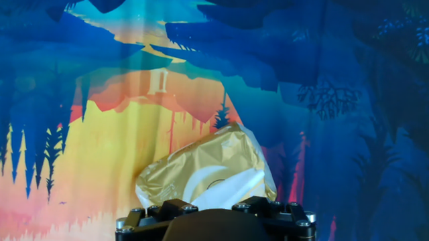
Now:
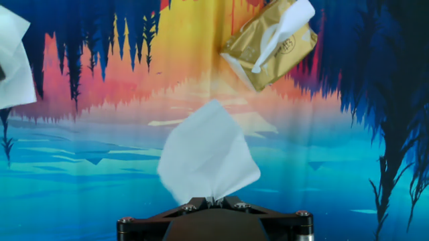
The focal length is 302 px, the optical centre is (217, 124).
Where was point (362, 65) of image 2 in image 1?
[369, 211]
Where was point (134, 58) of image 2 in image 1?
[30, 182]
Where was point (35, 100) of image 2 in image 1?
out of view
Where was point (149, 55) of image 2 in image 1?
[50, 178]
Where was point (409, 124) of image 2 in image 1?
out of view
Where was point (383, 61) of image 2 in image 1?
[401, 208]
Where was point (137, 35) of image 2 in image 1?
[36, 153]
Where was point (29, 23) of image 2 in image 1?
out of view
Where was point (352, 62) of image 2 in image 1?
[352, 207]
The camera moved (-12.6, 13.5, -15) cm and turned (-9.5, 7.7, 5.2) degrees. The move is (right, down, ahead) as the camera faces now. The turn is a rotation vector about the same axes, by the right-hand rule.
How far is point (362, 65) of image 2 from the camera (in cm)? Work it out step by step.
Match in image 1: (369, 211)
Lens distortion: small
With the camera's turn undone = (369, 211) rotated by (9.5, -7.7, -5.2) degrees = (322, 144)
Shift in y = 144 - 65 = 79 px
Pixels from centre = 144 - 124 = 20 px
Depth = (focal length · move down - pixels from centre · move ahead) / shift = (302 · 13.5 - 20 · (-15)) / 79 = (4077 - (-300)) / 79 = 4377 / 79 = 55.4 cm
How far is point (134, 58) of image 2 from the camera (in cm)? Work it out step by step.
Match in image 1: (30, 182)
Lens distortion: small
With the camera's turn undone = (30, 182) rotated by (9.5, -7.7, -5.2) degrees = (-22, 154)
Shift in x = -22 - 134 = -156 px
Pixels from centre = -22 - 217 = -239 px
Depth = (focal length · move right - pixels from centre · move ahead) / shift = (302 · (-12.6) - (-239) · (-15)) / (-156) = (-3805.2 - 3585) / (-156) = -7390.2 / (-156) = 47.4 cm
